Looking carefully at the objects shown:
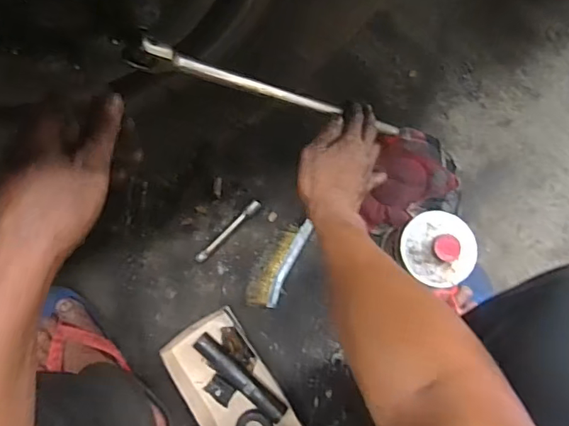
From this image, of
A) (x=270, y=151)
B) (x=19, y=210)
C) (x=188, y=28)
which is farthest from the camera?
(x=270, y=151)

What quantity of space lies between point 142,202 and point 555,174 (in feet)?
2.088

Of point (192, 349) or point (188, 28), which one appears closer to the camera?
point (188, 28)

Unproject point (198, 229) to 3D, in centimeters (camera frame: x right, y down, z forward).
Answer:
(-12.8, 2.1, 76.6)

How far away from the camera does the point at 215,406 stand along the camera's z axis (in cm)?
73.3

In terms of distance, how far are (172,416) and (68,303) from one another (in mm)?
213

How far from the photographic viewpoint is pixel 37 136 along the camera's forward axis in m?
0.328

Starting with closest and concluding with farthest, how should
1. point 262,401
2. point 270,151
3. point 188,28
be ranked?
point 188,28
point 262,401
point 270,151

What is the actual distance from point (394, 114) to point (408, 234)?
0.279 meters

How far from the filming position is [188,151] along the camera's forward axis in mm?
767

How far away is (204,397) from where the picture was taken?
73.3 centimetres

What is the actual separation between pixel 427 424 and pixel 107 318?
1.866 feet

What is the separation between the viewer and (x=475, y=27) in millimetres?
799

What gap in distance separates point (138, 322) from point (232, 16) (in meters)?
0.472

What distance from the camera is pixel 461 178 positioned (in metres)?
0.760

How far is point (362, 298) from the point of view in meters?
0.396

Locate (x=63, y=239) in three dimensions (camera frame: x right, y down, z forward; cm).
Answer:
(-13.7, 1.5, 32.1)

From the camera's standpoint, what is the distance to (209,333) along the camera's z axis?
2.398 feet

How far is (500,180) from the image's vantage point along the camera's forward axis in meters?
0.761

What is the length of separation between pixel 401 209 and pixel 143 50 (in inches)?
18.43

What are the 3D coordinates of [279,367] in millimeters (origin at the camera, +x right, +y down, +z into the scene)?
(-5, 218, 741)
